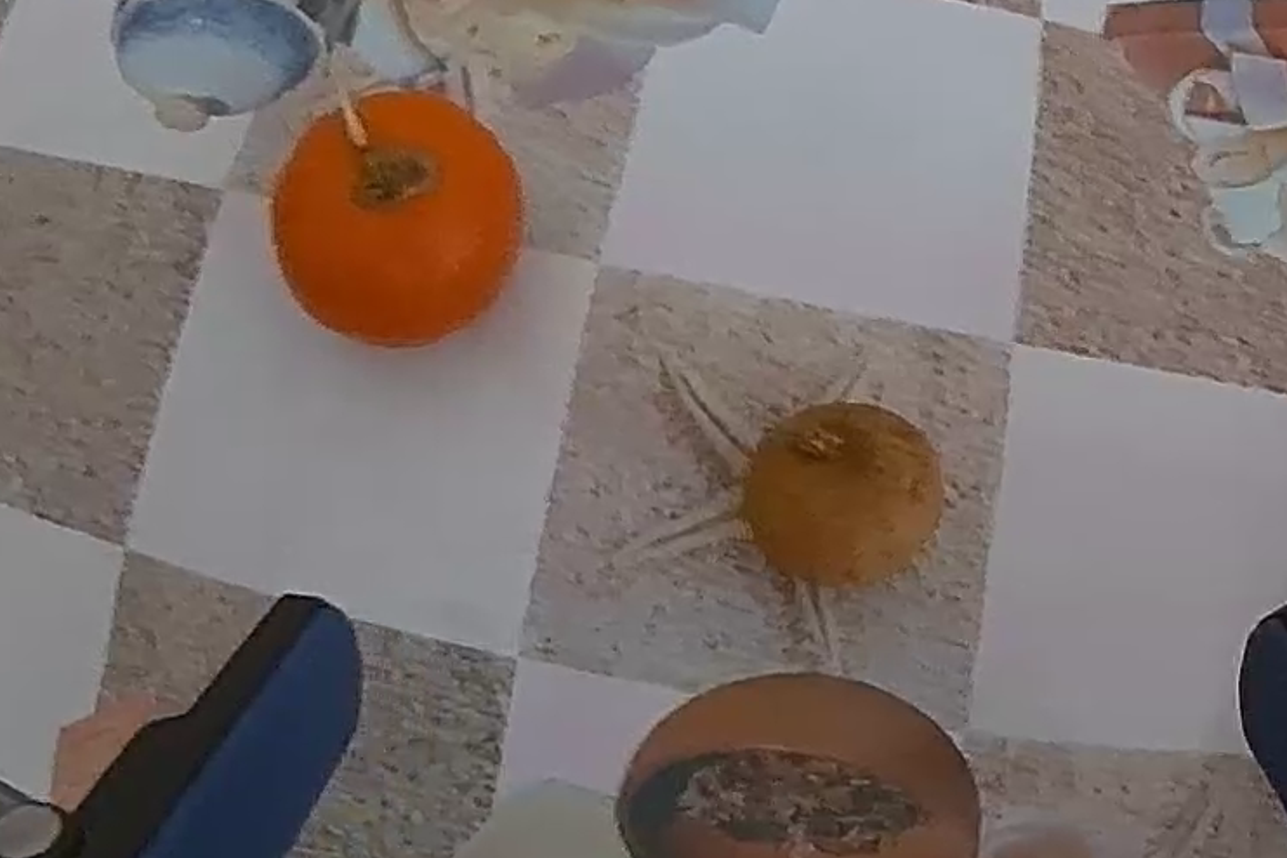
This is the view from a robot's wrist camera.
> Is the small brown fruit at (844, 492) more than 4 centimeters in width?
No
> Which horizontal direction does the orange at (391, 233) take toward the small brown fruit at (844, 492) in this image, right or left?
Right
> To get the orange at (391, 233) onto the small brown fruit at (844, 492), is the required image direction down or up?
Down
